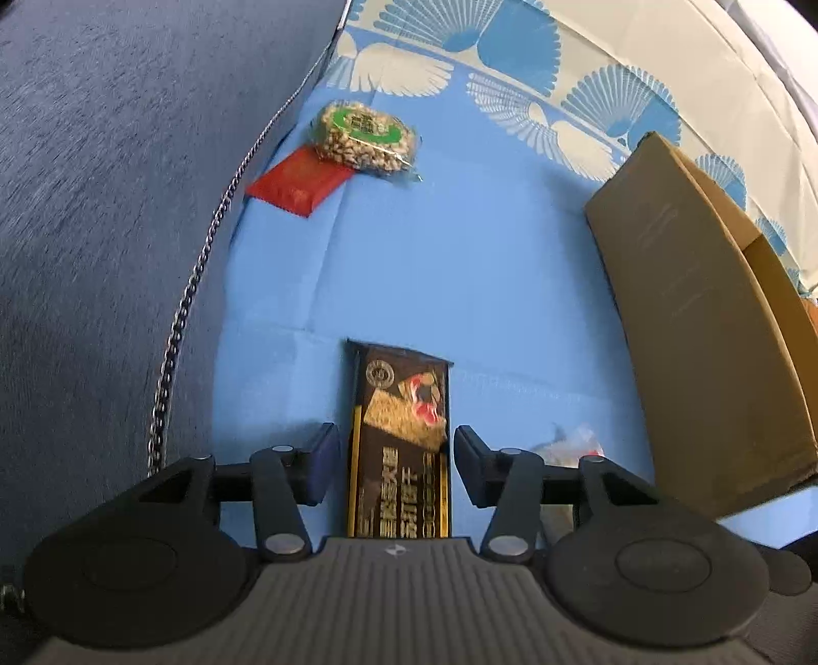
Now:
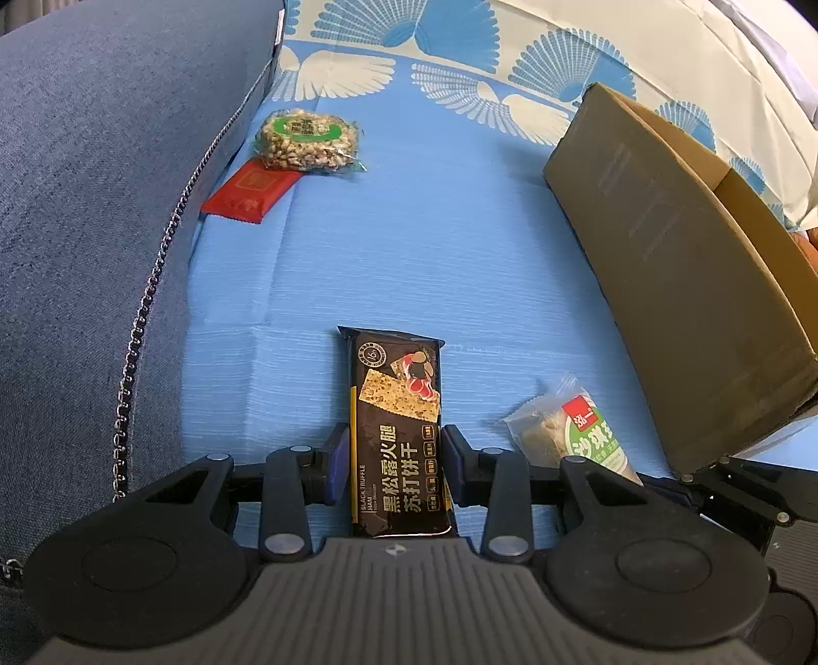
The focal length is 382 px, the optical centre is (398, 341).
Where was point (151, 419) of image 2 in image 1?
[184, 423]
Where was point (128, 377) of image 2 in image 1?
[166, 376]
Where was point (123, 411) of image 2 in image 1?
[159, 414]
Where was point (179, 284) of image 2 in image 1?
[220, 273]
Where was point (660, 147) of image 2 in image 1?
[708, 214]
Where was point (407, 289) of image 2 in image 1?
[448, 313]
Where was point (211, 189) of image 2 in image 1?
[259, 171]
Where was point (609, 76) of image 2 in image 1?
[658, 120]
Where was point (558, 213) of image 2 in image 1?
[593, 253]
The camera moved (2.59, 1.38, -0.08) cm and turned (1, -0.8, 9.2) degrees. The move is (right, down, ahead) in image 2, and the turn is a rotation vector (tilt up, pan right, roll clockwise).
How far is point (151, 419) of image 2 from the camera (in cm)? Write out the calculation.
Same point in image 1: (184, 423)
Lens distortion: too large to triangulate
Depth ≈ 12.8 cm
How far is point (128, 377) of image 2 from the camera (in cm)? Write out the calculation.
Same point in image 1: (166, 376)
Lens distortion: too large to triangulate
Depth ≈ 12.1 cm
